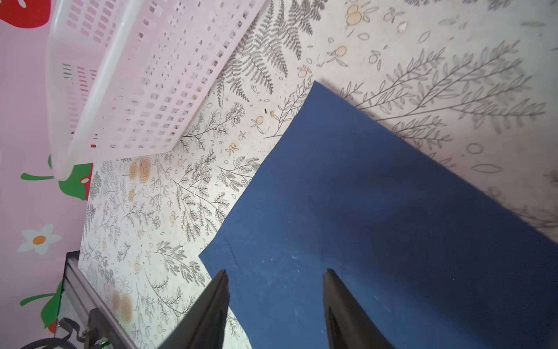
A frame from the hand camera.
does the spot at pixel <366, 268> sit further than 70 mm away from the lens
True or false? true
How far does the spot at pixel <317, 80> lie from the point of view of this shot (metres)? ~0.164 m
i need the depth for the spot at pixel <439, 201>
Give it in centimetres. ~11.3 cm
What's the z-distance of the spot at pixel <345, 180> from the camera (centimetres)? ~14.2 cm
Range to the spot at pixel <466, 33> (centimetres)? ~11.5 cm
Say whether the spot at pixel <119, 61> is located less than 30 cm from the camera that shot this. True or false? true
